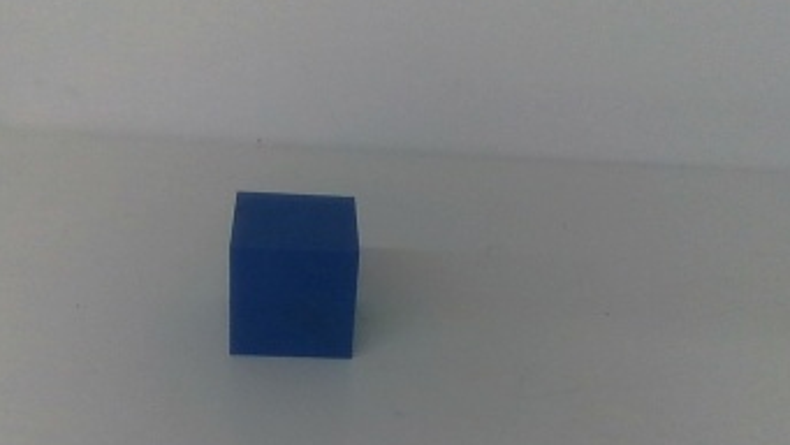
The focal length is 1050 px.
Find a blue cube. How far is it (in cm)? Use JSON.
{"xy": [293, 242], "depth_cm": 41.3}
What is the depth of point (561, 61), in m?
0.604
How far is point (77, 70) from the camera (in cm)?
60.6
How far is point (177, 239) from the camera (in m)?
0.522
